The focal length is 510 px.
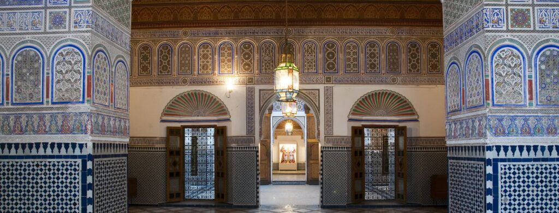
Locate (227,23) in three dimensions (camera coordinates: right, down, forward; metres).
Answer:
(-0.83, -1.32, 8.05)

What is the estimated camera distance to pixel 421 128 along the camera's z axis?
26.6 feet

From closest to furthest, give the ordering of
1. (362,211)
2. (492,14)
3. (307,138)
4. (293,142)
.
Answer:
(492,14)
(362,211)
(307,138)
(293,142)

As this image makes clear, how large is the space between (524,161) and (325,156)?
4.71m

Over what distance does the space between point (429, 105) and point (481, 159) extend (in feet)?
15.7

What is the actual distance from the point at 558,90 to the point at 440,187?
4598 millimetres

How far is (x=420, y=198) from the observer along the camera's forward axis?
808cm

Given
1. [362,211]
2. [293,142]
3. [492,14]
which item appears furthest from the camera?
[293,142]

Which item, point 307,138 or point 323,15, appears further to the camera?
point 307,138

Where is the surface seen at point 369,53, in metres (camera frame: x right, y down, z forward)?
(1.43, -0.83, 8.03)

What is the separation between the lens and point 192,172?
28.3 ft

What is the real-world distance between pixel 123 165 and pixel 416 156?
5.26 m

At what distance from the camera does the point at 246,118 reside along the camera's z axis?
26.2 ft

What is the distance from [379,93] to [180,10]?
344 cm

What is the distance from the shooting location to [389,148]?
28.6ft

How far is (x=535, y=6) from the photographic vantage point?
11.4ft

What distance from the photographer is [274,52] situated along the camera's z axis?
8031 millimetres

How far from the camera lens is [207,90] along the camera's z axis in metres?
8.05

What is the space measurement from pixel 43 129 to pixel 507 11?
10.8 ft

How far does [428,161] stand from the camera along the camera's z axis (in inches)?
319

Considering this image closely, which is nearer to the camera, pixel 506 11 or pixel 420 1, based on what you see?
pixel 506 11

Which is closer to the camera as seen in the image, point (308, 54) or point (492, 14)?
point (492, 14)

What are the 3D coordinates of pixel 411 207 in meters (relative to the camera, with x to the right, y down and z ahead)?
(2.08, 1.59, 8.01)
